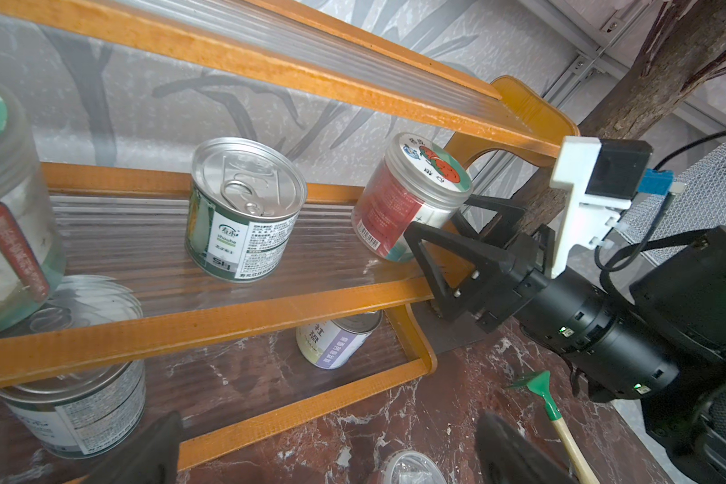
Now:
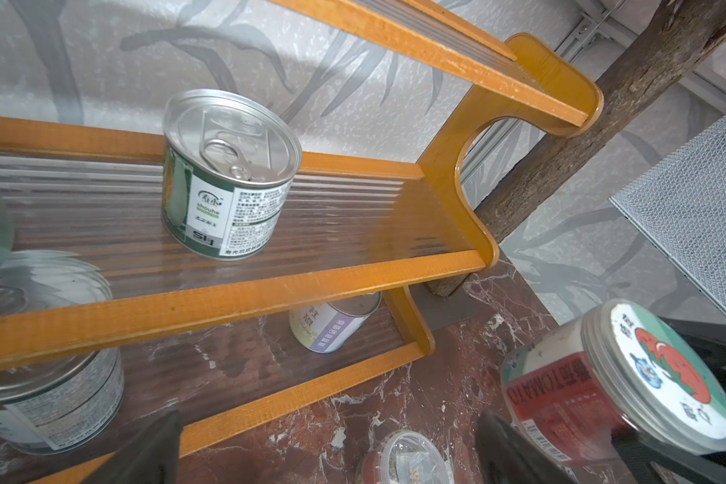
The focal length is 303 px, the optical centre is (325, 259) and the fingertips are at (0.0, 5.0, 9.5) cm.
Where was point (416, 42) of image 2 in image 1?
[399, 103]
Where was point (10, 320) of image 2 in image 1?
[64, 333]
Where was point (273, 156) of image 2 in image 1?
[282, 193]
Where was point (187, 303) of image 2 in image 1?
[207, 320]
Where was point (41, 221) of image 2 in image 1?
[77, 250]
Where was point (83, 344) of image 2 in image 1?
[121, 355]
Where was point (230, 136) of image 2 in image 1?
[246, 177]
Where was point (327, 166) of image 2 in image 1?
[333, 196]
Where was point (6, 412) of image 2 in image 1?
[54, 414]
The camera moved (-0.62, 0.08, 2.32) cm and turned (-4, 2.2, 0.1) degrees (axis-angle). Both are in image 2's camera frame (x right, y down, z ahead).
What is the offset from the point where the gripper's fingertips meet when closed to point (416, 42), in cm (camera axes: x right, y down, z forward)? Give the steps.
Match in image 1: (399, 103)
Lens distortion: small
Without the rotation = (399, 103) rotated by (4, -2.2, -0.1) degrees = (389, 77)
Shift in y = 77 - 42 = 35 px
Pixels from centre = 77 - 259 = -182 px
Depth = (focal length × move down - pixels from centre × move ahead) / shift = (303 × 0.08 - (-182) × 2.32) / 35 = (24.24 - (-422.24)) / 35 = 446.48 / 35 = 12.8 cm
Right of the camera ≈ 3.8 cm
Down from the camera ≈ -8.7 cm
Offset = (right, down, depth) - fingertips = (3.8, -8.7, 12.8) - (0.0, 5.0, 9.5) = (3.8, -13.7, 3.3) cm
Would closing now pinch that exact spot? no
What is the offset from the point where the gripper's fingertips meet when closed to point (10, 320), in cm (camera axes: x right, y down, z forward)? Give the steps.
Match in image 1: (64, 333)
Lens distortion: small
Without the rotation = (64, 333) rotated by (4, -2.2, -0.1) degrees = (47, 314)
Shift in x = 47 - 10 = 37 px
Pixels from centre = 47 - 325 = -278 px
Depth = (focal length × move right - pixels from centre × move ahead) / shift = (303 × (-0.62) - (-278) × 2.32) / 37 = (-187.86 - (-644.96)) / 37 = 457.1 / 37 = 12.4 cm
Right of the camera ≈ -13.0 cm
Down from the camera ≈ 2.3 cm
Offset = (right, down, depth) - fingertips = (-13.0, 2.3, 12.4) - (0.0, 5.0, 9.5) = (-13.0, -2.7, 2.9) cm
Would closing now pinch that exact spot? no
